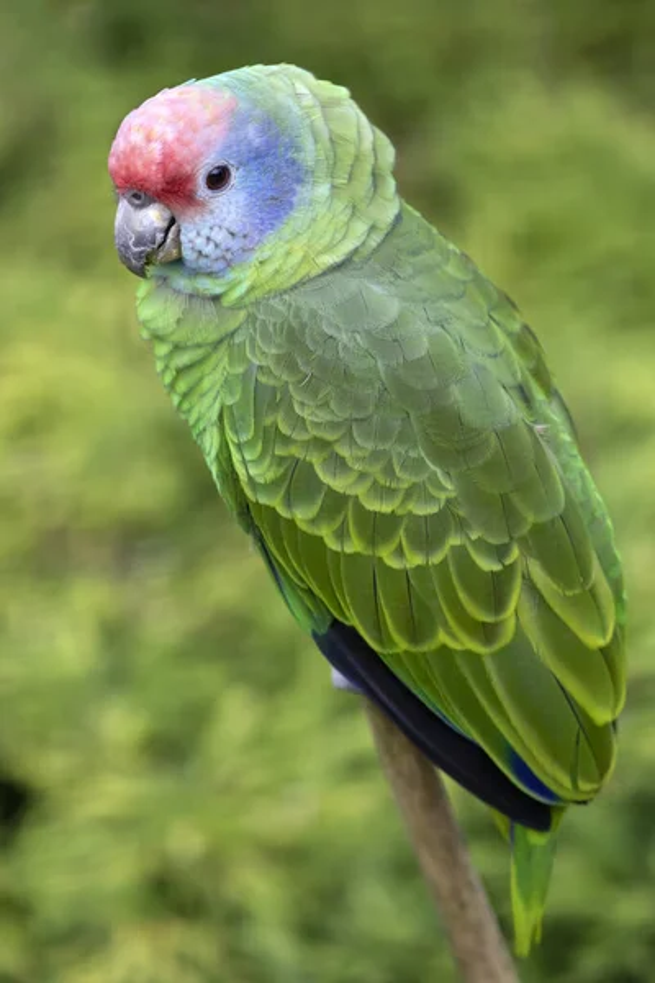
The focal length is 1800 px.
the green parrot at (379, 439) z-depth: 63 centimetres
the surface at (262, 149) camera range: 61 centimetres
the surface at (387, 585) distance from lens: 64 centimetres
the surface at (456, 364) z distance from camera: 62 centimetres
